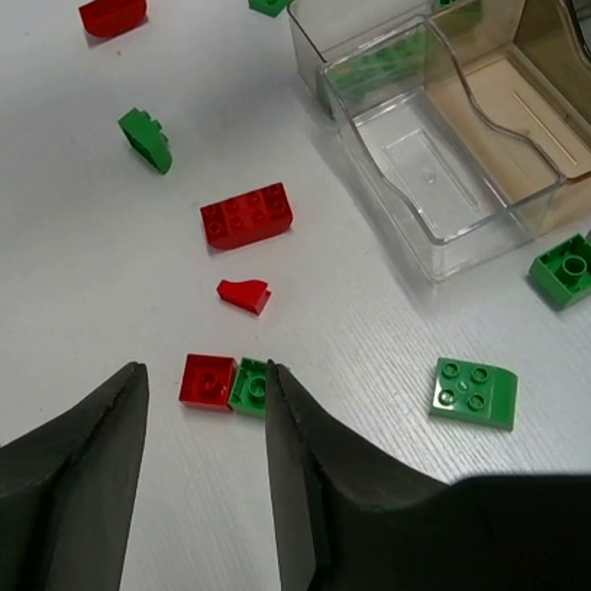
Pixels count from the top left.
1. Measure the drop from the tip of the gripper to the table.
22.0 centimetres
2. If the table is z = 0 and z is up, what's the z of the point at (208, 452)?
0.0 centimetres
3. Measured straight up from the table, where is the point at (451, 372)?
1.9 centimetres
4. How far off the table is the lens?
35.8 centimetres
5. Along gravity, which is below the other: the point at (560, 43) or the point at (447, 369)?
the point at (447, 369)
